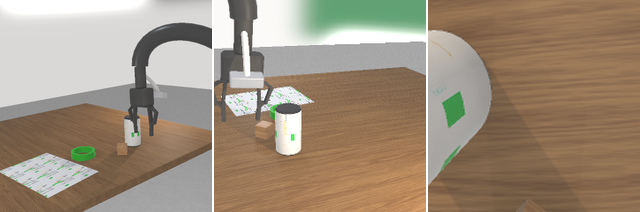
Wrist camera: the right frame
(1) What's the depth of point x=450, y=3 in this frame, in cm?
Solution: 20.9
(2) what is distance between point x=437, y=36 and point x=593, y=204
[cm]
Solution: 13.0
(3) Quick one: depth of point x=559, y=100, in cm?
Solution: 21.1
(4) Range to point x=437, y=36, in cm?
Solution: 19.4
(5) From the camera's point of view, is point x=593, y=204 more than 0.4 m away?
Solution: no
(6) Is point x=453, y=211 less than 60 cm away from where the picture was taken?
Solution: yes
